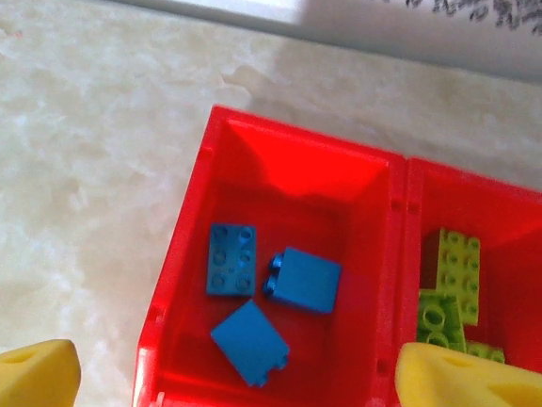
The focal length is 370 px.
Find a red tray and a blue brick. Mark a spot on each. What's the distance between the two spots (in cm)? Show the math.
Red tray: pixel (326, 196), depth ≈ 26.3 cm
Blue brick: pixel (246, 335), depth ≈ 21.9 cm
Difference in the image plane ≈ 10.4 cm
Depth difference = 26.3 − 21.9 = 4.4 cm
Straight-line distance = √(difference in the image plane² + depth difference²) = √(10.4² + 4.4²) = 11.3 cm
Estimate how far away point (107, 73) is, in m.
0.312
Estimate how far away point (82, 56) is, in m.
0.315
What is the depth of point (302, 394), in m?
0.241
